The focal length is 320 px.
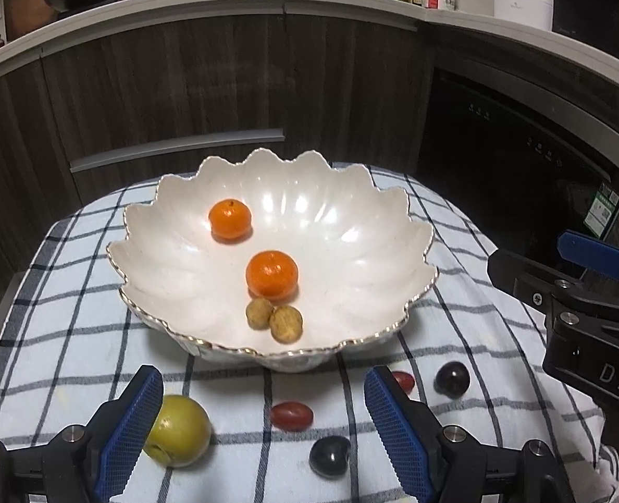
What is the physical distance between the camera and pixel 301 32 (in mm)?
633

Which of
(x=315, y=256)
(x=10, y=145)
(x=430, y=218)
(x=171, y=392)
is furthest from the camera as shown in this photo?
(x=10, y=145)

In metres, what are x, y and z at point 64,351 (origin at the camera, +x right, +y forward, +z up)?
(-0.213, 0.210, -0.084)

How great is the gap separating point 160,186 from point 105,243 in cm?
10.2

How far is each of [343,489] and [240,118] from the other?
0.779 meters

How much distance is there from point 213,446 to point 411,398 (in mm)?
150

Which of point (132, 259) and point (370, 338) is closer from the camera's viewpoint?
point (370, 338)

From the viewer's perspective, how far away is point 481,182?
670 mm

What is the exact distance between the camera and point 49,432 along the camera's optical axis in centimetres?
15.2

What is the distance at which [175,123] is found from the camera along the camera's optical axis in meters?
0.697

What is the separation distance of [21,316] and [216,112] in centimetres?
64.2

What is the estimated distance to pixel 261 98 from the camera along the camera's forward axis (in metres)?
0.722

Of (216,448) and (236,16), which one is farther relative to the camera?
(236,16)

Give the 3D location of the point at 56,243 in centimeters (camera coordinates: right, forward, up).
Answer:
(-31.9, 31.5, 2.0)

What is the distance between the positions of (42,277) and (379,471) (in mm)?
383

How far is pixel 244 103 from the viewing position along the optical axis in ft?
2.359

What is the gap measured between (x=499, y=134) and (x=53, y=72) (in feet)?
3.323

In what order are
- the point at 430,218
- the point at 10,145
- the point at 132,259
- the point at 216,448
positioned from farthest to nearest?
1. the point at 10,145
2. the point at 430,218
3. the point at 132,259
4. the point at 216,448

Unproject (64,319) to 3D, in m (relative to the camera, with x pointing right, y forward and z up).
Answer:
(-0.232, 0.235, -0.060)

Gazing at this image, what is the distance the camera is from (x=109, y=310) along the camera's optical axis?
0.253 m

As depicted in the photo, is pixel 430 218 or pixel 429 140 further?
pixel 429 140

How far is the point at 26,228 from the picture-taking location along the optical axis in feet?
2.285

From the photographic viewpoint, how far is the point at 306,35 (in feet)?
2.105
